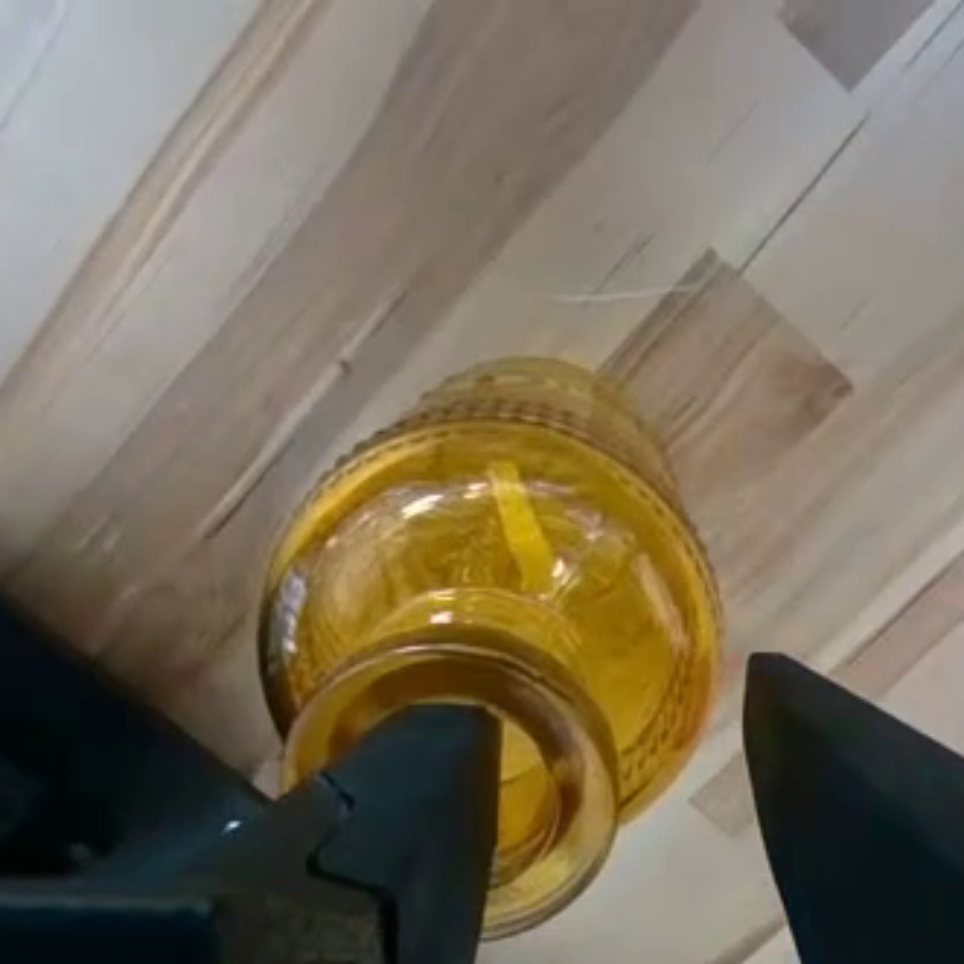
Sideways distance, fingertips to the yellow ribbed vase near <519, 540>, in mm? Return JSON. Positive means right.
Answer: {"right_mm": -14}
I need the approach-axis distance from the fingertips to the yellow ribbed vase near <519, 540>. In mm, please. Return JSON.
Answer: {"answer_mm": 11}
